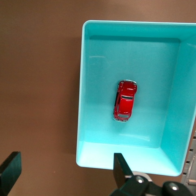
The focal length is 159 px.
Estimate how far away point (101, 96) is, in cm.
40.3
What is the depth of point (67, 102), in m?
0.418
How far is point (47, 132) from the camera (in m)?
0.445
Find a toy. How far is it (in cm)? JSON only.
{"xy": [124, 100], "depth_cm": 35.6}
